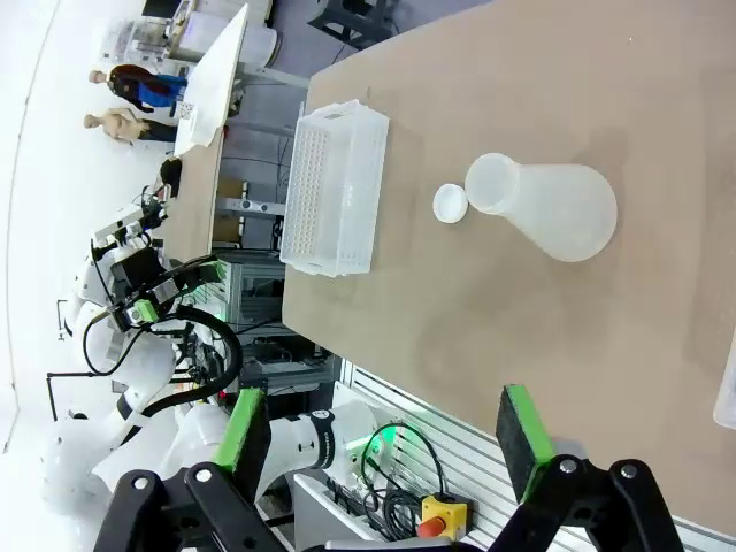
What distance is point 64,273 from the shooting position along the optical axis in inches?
141.25

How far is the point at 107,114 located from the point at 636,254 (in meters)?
4.690

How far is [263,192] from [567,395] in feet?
10.538

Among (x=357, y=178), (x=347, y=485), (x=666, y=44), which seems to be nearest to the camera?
(x=666, y=44)

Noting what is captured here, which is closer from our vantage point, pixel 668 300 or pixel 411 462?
pixel 668 300

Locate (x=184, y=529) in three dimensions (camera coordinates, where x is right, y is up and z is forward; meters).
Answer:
(-0.048, -0.064, 0.087)

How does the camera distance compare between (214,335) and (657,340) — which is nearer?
(657,340)

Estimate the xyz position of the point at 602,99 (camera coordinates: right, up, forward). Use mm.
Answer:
(255, 200, 376)

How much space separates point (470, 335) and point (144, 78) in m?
3.811

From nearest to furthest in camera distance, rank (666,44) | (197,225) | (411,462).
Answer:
1. (666,44)
2. (411,462)
3. (197,225)

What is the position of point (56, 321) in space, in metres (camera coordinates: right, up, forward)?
(-3.356, -0.422, 3.565)

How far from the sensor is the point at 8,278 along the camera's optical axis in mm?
3161

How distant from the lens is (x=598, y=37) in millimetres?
369

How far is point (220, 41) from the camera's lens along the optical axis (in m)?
1.684

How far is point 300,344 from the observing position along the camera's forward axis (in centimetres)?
242.1

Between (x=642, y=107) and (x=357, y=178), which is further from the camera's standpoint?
(x=357, y=178)

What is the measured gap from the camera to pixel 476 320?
0.516 m

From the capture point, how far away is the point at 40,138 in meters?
3.174

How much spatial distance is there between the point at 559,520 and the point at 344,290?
69.0cm

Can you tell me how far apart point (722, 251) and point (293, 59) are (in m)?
3.302

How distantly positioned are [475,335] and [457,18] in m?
0.473

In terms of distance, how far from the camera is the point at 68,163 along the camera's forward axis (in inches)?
135.28

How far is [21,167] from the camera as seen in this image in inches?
121.58
